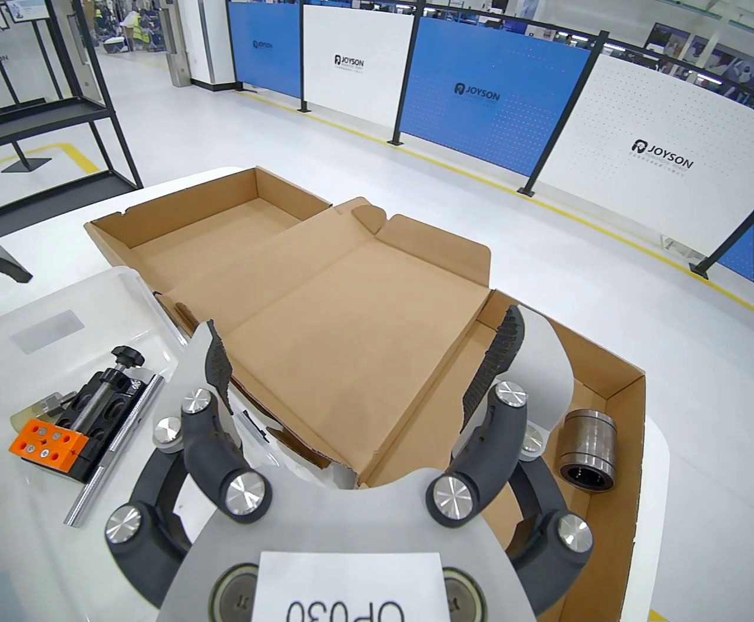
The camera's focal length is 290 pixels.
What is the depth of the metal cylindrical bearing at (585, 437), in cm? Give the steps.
Real size ≈ 8.2 cm
Edge pixels: (585, 490), (586, 408)
Size in the image = √((586 - 585)² + (490 - 408)²) = 82 px
Depth = focal length · real size / size in the image = 290 · 8.2 / 82 = 29.0 cm
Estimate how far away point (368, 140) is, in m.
2.83
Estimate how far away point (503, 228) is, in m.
1.95
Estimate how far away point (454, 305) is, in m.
0.37
